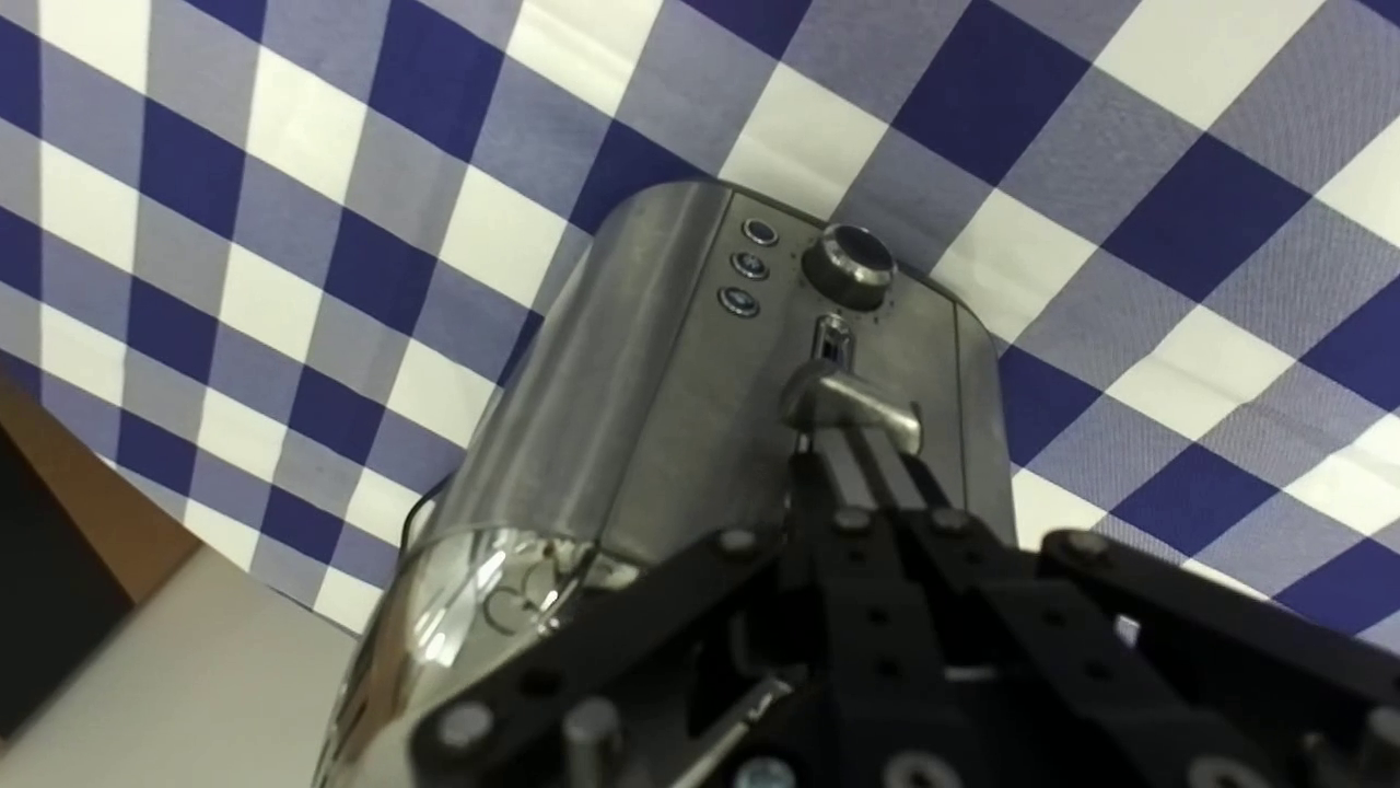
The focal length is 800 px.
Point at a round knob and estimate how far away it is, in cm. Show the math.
Position in the image: (848, 261)
Opposite edges: (816, 243), (886, 290)
Apparent span = √((886 − 816)² + (290 − 243)²) = 84 px
Actual span ≈ 2.5 cm
Depth = focal length × actual span ÷ apparent span = 800 × 2.5 ÷ 84 = 23.8 cm
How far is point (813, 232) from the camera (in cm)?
25.6
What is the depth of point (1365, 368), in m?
0.272
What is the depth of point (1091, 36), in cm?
23.3
